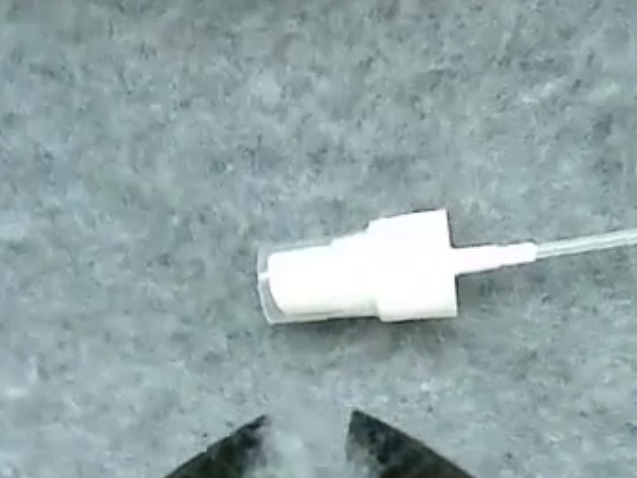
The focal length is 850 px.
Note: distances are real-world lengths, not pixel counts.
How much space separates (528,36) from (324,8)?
0.043 m

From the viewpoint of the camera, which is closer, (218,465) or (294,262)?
(218,465)

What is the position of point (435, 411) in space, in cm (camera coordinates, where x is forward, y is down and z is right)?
(20.0, 4.1, 2.8)

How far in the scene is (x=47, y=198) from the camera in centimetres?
19.4

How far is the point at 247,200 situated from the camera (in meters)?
0.192

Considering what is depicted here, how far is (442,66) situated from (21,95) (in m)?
0.091

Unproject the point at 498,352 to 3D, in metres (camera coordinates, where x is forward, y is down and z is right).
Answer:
(0.196, 0.027, 0.042)

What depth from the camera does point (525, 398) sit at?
198 millimetres

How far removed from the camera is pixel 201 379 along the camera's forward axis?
0.662 ft

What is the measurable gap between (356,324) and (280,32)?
0.066 metres

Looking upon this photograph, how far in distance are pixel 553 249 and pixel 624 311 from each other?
22 mm

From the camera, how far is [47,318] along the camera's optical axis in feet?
0.657

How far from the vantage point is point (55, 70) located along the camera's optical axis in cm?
18.8

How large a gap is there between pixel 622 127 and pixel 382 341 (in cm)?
7.0

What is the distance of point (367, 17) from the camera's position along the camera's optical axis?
0.597ft

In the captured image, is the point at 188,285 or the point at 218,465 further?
the point at 188,285

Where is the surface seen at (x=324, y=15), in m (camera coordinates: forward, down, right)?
(0.182, -0.046, 0.001)

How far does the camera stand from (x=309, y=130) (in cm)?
18.8

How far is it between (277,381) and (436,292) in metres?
0.049

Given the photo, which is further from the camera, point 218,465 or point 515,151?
point 515,151

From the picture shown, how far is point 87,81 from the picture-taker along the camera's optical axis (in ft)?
0.617
